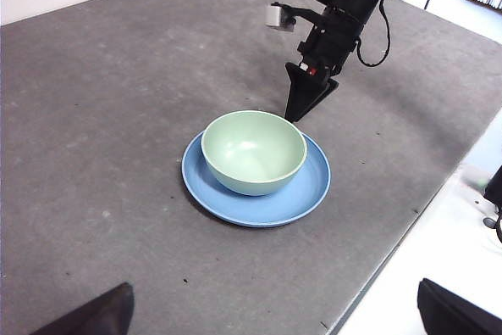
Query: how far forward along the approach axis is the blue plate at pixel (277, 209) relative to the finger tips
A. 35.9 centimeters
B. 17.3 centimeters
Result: A.
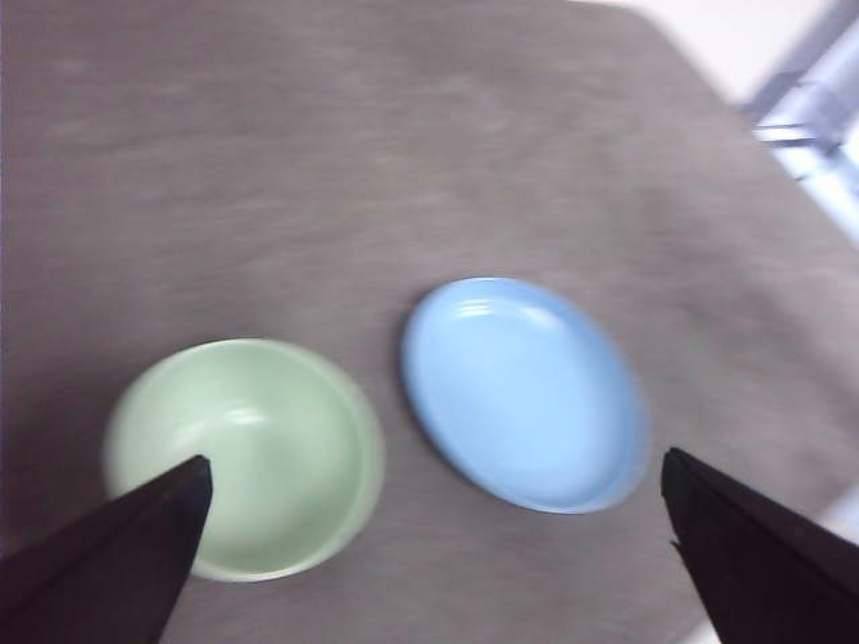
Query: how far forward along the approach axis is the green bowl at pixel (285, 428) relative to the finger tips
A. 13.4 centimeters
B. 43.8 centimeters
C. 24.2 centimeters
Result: C.
